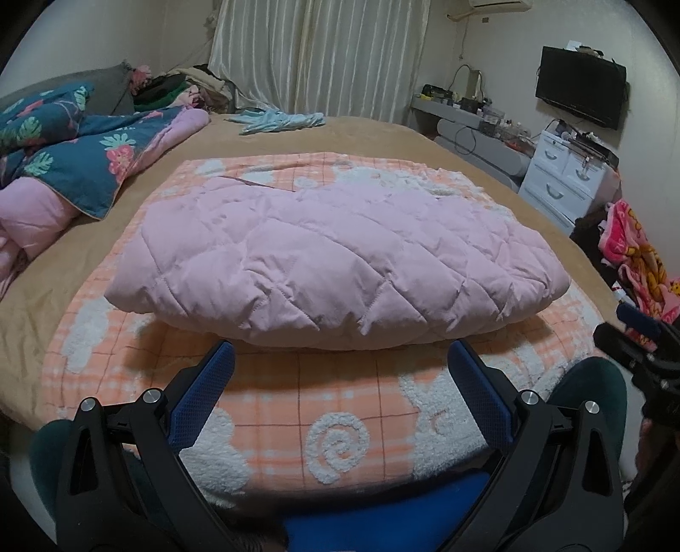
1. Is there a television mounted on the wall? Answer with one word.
Yes
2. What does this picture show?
A bedroom seen from a gripper's camera, with a folded pink quilted item lying on an orange-and-white checked blanket on a bed.
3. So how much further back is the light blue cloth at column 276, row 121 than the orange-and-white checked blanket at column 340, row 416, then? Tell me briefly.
I'd say 876 mm.
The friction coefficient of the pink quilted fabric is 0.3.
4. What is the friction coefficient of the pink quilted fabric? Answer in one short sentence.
The friction coefficient of the pink quilted fabric is 0.3.
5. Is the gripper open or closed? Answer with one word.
Open
